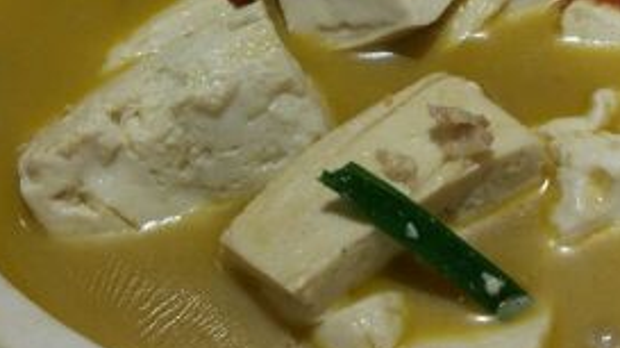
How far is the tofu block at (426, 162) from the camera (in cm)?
23.2
